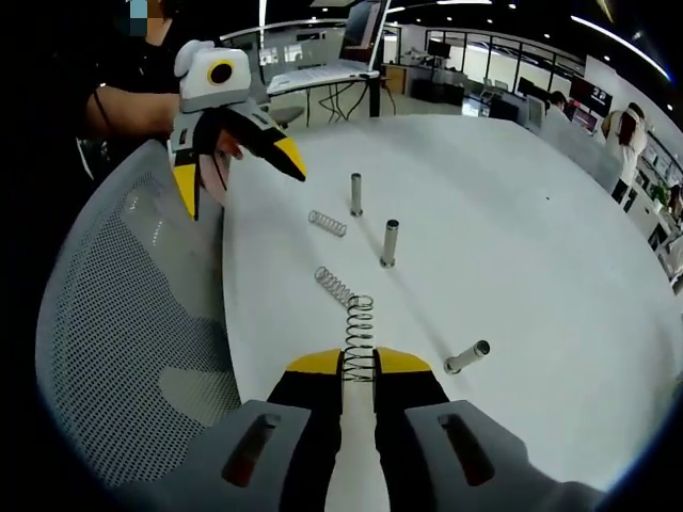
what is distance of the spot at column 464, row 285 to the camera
8.8 in
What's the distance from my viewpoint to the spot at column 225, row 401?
6.4 in
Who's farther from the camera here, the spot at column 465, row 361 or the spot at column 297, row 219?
the spot at column 297, row 219
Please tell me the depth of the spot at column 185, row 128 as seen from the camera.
5.8 in
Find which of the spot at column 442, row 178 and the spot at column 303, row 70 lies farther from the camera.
the spot at column 303, row 70
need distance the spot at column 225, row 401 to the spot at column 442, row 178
17.8 in
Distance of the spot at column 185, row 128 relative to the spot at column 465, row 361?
12.4 in
